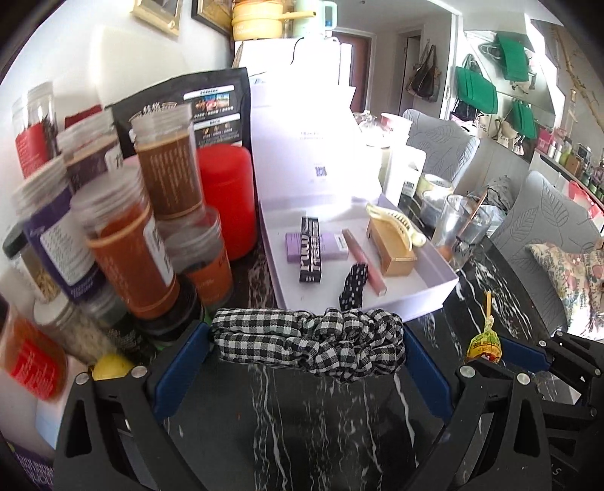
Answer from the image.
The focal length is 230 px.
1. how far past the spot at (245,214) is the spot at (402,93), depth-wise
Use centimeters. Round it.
197 centimetres
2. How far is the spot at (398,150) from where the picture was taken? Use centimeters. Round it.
39 centimetres
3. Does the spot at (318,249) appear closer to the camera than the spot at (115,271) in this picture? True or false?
false
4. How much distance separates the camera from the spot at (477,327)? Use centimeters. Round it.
25 centimetres
